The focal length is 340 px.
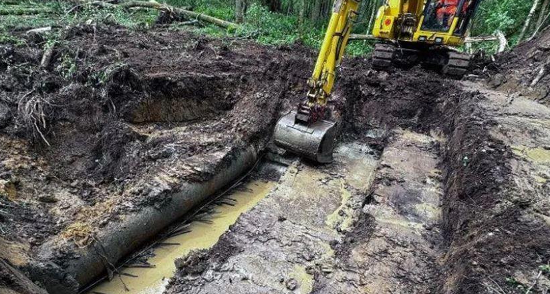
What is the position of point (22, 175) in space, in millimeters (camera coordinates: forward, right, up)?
(3898, -2989, -332)

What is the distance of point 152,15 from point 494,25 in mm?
13000

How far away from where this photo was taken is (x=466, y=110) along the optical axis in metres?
5.81

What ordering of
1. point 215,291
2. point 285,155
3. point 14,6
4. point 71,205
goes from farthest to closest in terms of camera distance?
point 14,6 → point 285,155 → point 71,205 → point 215,291

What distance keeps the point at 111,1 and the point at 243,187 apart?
358 inches

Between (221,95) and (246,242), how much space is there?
3.17 metres

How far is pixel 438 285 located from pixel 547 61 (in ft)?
21.5

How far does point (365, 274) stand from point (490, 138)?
2603 mm

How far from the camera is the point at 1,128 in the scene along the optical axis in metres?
4.07

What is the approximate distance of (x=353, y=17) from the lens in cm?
498

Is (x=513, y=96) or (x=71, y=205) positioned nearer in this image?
(x=71, y=205)

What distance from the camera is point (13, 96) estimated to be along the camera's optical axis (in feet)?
14.6

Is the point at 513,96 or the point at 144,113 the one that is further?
the point at 513,96

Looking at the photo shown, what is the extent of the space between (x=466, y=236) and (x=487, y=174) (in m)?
0.93

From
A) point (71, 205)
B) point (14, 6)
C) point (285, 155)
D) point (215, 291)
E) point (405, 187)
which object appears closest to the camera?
point (215, 291)

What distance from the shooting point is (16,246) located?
320 cm

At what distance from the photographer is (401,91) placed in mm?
7385

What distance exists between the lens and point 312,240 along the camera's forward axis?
160 inches

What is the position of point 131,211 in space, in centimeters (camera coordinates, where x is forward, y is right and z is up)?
(387, -166, -74)

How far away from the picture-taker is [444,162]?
5422 millimetres

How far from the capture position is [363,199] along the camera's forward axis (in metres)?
4.94

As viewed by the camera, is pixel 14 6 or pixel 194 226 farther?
pixel 14 6

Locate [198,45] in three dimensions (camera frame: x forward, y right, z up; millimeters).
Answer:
(7561, -1718, 2284)
